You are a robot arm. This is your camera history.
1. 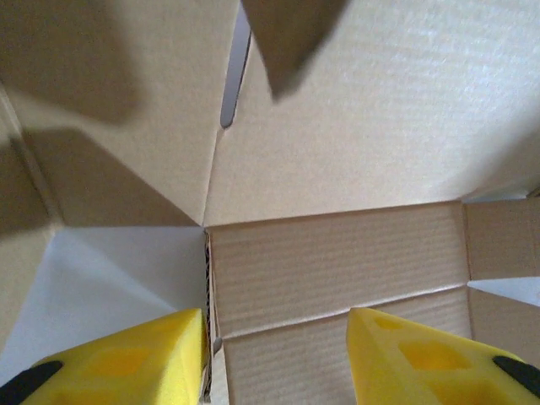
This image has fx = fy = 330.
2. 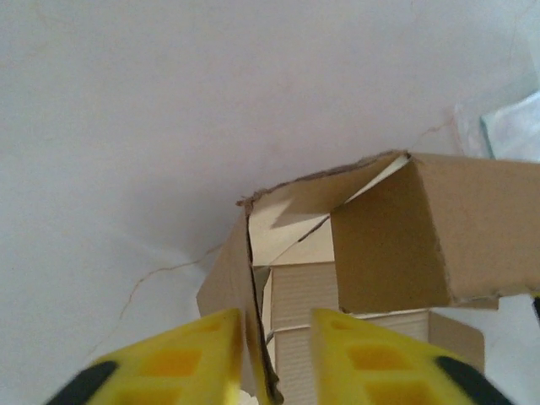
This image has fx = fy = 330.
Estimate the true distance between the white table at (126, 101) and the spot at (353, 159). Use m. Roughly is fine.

The real-world distance between the white table at (126, 101) and the spot at (353, 159) is approximately 0.17 m.

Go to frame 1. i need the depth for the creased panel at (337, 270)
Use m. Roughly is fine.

The creased panel at (337, 270) appears at a camera distance of 0.16 m.

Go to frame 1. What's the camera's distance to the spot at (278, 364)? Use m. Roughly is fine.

The spot at (278, 364) has a depth from the camera of 0.15 m.

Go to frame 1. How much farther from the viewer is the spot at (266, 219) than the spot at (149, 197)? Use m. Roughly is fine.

Behind the spot at (149, 197), at a greater camera distance, sits the spot at (266, 219), by 0.03 m.

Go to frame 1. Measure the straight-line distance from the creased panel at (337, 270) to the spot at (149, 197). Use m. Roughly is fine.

The distance of the creased panel at (337, 270) from the spot at (149, 197) is about 0.09 m.

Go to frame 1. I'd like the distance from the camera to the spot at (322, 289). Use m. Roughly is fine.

The camera is separated from the spot at (322, 289) by 0.16 m.

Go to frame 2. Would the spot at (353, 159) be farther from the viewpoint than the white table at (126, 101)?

Yes.

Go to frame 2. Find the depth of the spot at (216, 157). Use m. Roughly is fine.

The estimated depth of the spot at (216, 157) from the camera is 0.22 m.

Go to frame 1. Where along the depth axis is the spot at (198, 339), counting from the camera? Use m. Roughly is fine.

The distance from the camera to the spot at (198, 339) comes out to 0.09 m.

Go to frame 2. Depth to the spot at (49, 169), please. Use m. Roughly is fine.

The spot at (49, 169) appears at a camera distance of 0.19 m.

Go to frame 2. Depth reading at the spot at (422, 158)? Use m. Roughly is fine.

The camera is separated from the spot at (422, 158) by 0.10 m.

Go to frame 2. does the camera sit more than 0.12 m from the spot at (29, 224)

Yes.

